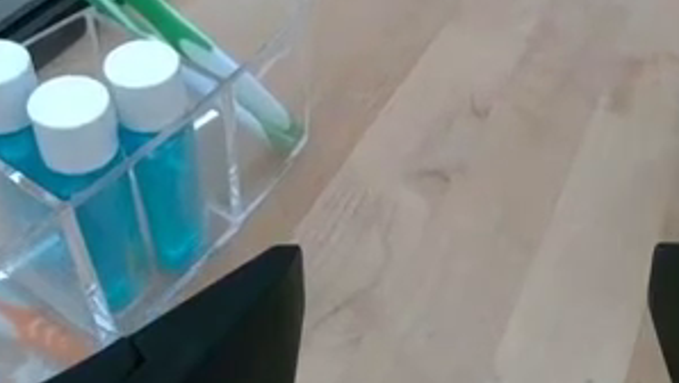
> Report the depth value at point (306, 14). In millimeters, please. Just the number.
401
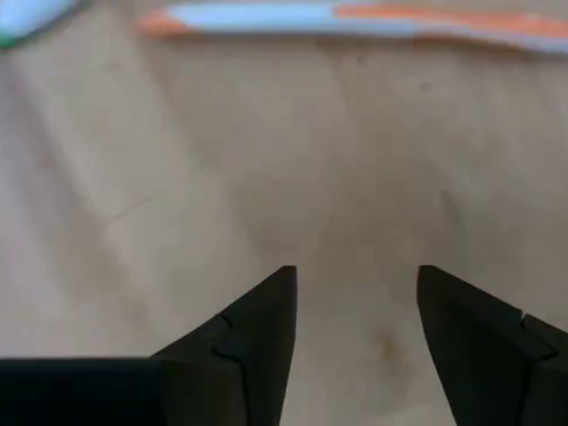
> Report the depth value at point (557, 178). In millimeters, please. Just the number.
98
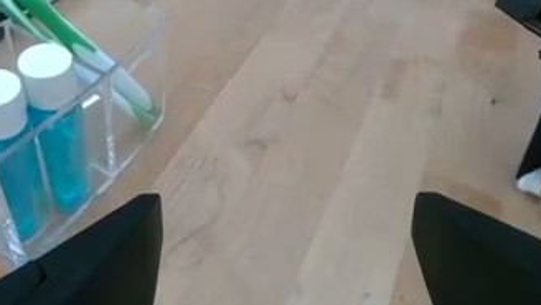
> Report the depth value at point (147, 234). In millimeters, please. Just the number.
93
